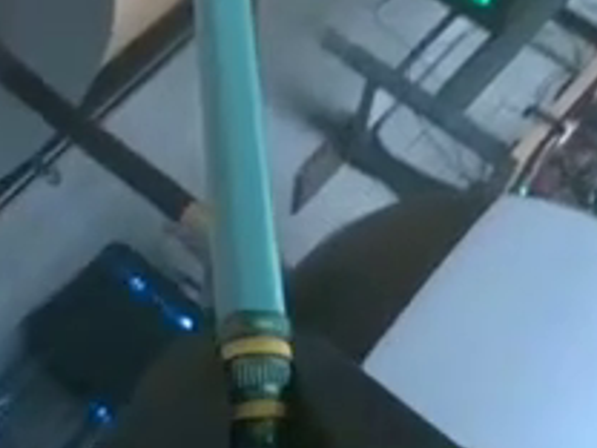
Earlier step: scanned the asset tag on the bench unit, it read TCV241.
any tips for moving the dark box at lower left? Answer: Gently, it looks powered on
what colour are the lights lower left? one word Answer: Blue
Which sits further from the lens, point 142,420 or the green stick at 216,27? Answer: I'd go with the green stick at 216,27.
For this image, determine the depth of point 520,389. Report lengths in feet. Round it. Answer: About 1 foot from the camera.
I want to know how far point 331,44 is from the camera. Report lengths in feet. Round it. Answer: It's about 12 feet away.
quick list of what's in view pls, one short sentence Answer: There's a long teal rod with yellow bands, a dark box with small lights, a flat white panel or sheet, and some dark bars over a pale floor.
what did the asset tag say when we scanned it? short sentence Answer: The asset tag read TCV241.
